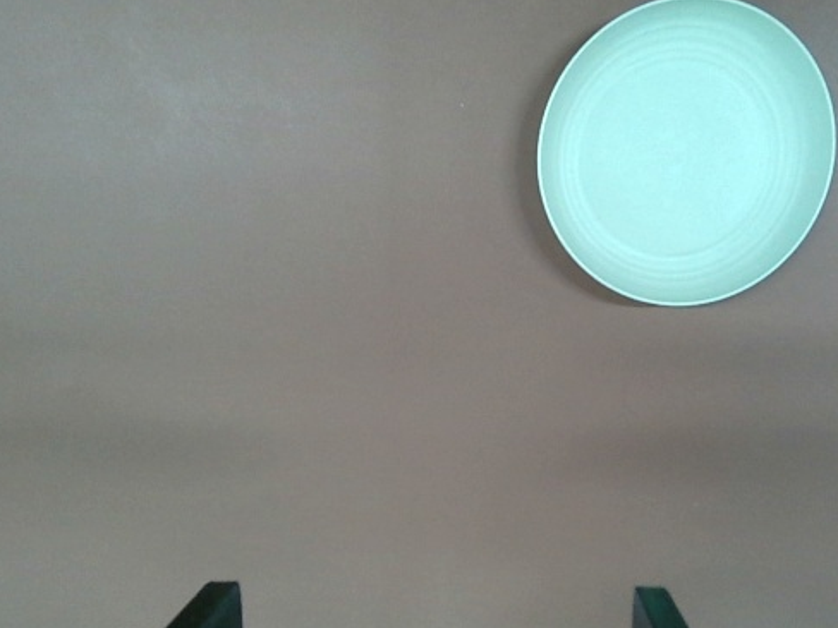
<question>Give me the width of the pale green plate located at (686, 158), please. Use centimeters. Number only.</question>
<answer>22.5</answer>
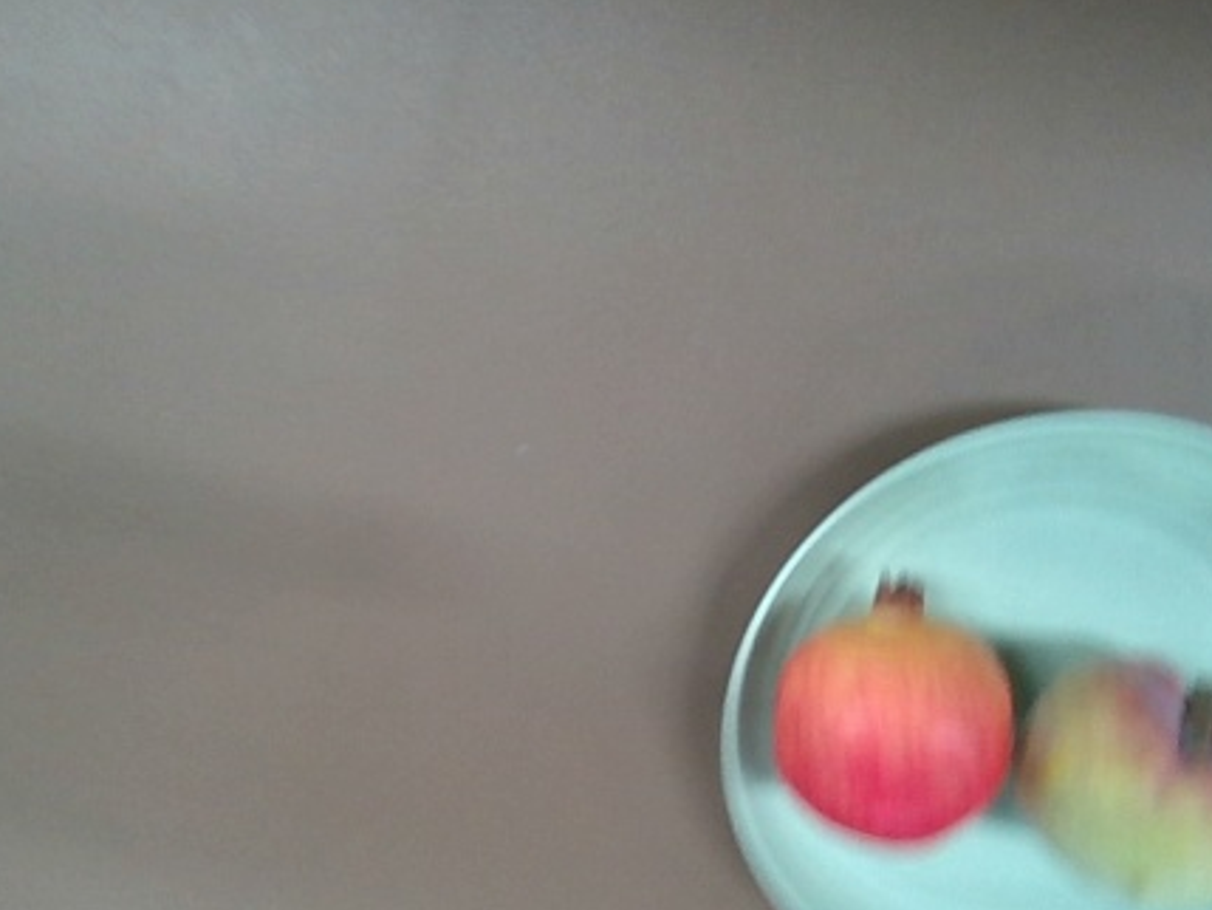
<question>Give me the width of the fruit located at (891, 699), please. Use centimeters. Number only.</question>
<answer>7.3</answer>
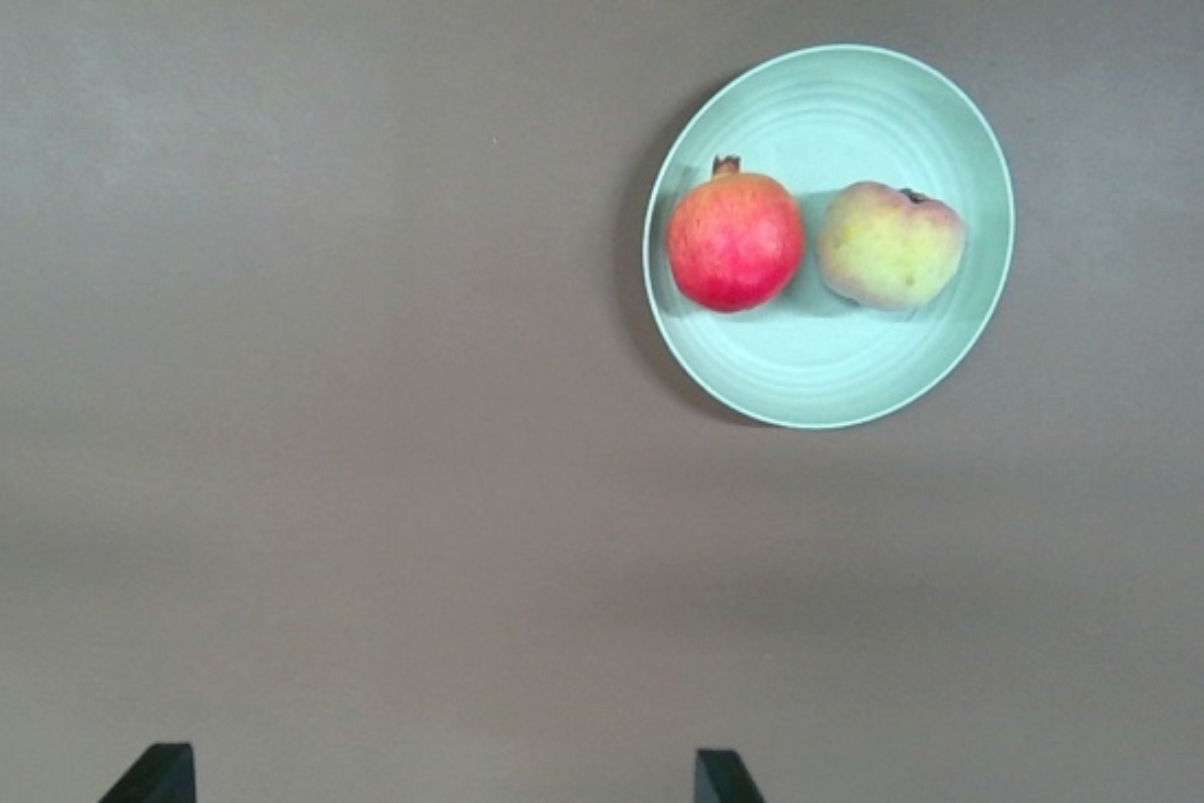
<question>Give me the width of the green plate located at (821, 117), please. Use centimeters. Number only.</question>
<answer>22.4</answer>
